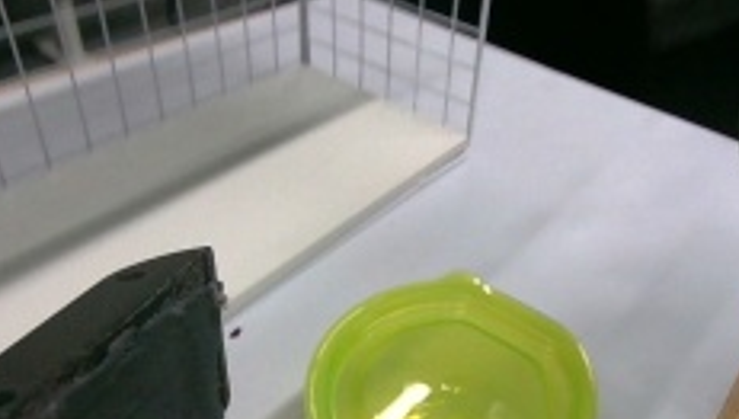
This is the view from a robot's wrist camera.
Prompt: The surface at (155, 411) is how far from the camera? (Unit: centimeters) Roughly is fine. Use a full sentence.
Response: Along the camera's viewing axis, the surface at (155, 411) is 8 cm out.

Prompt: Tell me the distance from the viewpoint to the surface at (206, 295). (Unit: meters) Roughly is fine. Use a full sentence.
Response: Seen from the camera, the surface at (206, 295) lies at a depth of 0.09 m.

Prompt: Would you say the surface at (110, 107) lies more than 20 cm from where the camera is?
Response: yes

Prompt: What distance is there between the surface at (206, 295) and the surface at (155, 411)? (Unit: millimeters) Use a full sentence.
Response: The vector from the surface at (206, 295) to the surface at (155, 411) has a length of 16 mm.

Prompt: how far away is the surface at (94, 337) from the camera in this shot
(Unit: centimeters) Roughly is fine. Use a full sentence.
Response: The surface at (94, 337) appears at a camera distance of 7 cm.

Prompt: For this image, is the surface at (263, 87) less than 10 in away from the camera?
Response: no

